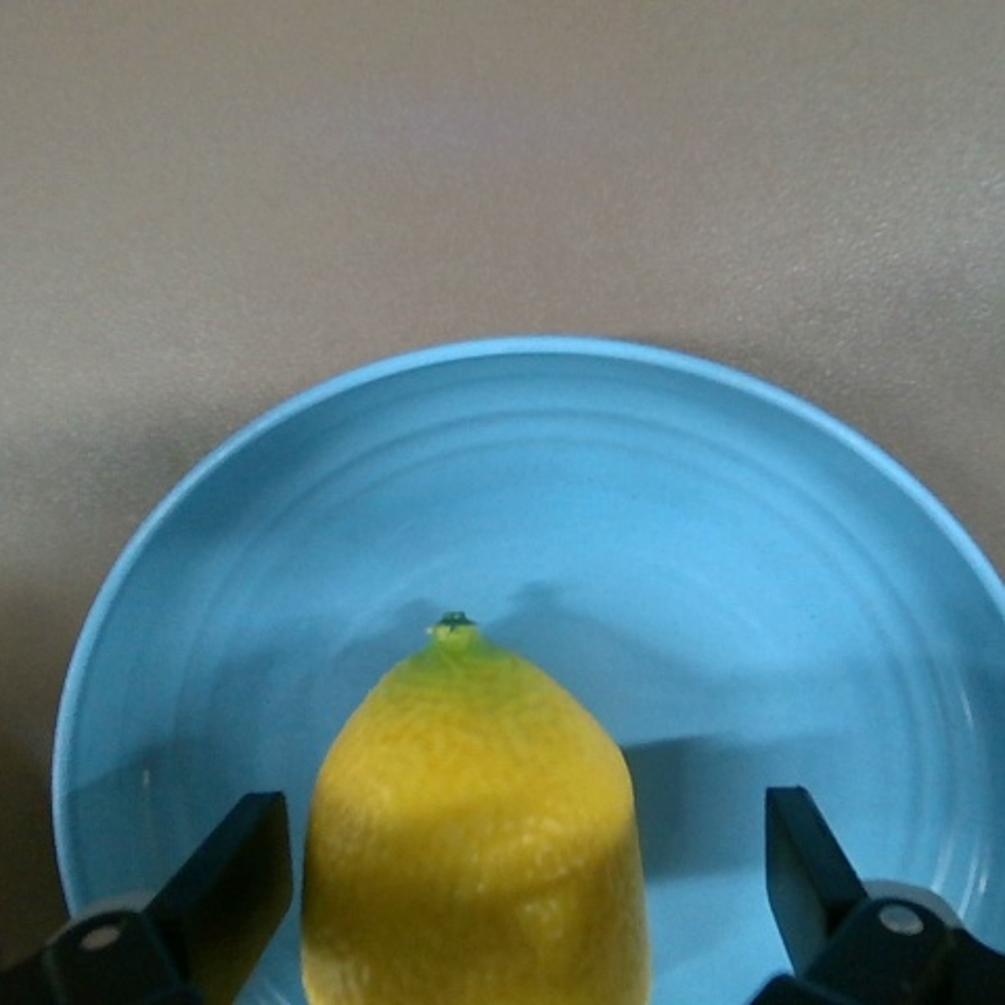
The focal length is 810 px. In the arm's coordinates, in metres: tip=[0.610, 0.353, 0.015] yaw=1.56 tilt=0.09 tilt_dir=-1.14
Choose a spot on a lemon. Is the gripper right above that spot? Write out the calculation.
Lemon: at (474, 869)
Spot straight below the gripper: (529, 800)
Offset right in the picture ≈ -0.003 m
Offset up in the picture ≈ 0.011 m (as if seen from straight overhead; perspective puts the point's pixel below the landing spot)
Picture right, in the arm's axes = (cos(yaw), sin(yaw)) = (cos(1.56), sin(1.56)) = (0.011, 1.000)
Picture up, in the arm's axes = (-sin(yaw), cos(yaw)) = (-1.000, 0.011)
Move = offset right × picture right + offset up × picture up = -0.003 × (0.011, 1.000) + 0.011 × (-1.000, 0.011) = (-0.011, -0.003) m
Goal = tip + move = (0.610, 0.353) + (-0.011, -0.003) = (0.599, 0.350) m
Distance to move = √((-0.011)² + (-0.003)²) = 0.011 m
Lined up (within 0.02 m)? 0.011 < 0.02, so yes
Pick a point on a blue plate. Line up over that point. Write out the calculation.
Blue plate: at (767, 608)
Spot straight below the gripper: (529, 800)
Offset right in the picture ≈ 0.048 m
Offset up in the picture ≈ 0.038 m
Picture right, in the arm's axes = (cos(yaw), sin(yaw)) = (cos(1.56), sin(1.56)) = (0.011, 1.000)
Picture up, in the arm's axes = (-sin(yaw), cos(yaw)) = (-1.000, 0.011)
Move = offset right × picture right + offset up × picture up = 0.048 × (0.011, 1.000) + 0.038 × (-1.000, 0.011) = (-0.037, 0.048) m
Goal = tip + move = (0.610, 0.353) + (-0.037, 0.048) = (0.573, 0.401) m
Distance to move = √((-0.037)² + 0.048²) = 0.061 m
Lined up already (within 0.02 m)? 0.061 ≥ 0.02, so no
